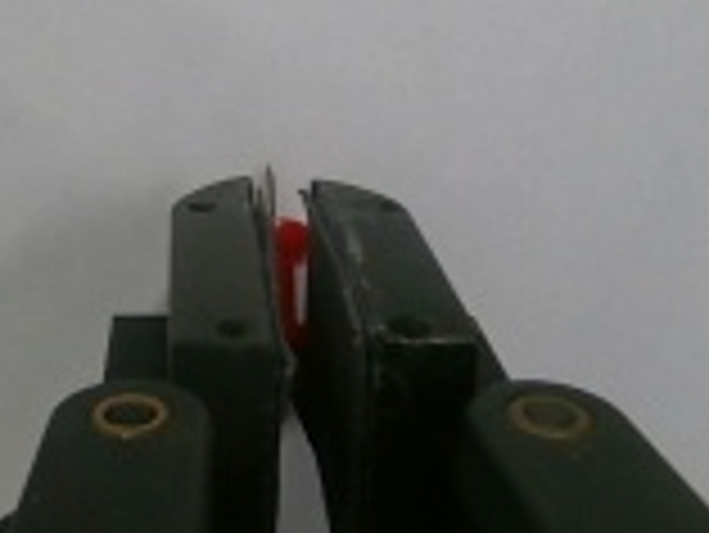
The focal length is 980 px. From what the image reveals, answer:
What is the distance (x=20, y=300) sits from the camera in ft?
0.334

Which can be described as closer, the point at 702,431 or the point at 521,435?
the point at 521,435

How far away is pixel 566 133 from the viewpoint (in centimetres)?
12.6

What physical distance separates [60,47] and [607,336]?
72 mm

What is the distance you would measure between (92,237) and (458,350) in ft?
0.154

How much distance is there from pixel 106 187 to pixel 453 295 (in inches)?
1.75

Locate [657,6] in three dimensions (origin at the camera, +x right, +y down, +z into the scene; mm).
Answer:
(38, -33, 133)

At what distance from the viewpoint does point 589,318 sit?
122mm

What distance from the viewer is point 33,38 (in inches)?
4.22

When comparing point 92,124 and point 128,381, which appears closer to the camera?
point 128,381

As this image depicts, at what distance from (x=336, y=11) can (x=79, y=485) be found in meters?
0.075

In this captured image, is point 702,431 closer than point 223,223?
No

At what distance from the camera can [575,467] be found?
6.9cm

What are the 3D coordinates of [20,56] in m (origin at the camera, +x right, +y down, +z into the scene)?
(-0.038, -0.024, 0.106)

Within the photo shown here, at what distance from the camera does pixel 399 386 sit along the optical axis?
0.253 ft

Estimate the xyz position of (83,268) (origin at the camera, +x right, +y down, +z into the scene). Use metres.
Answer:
(-0.030, 0.000, 0.104)

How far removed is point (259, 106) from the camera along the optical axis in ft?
0.375

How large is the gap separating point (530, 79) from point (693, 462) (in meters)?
0.049

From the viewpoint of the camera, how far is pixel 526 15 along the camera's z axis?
0.127 metres

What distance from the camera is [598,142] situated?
0.417ft
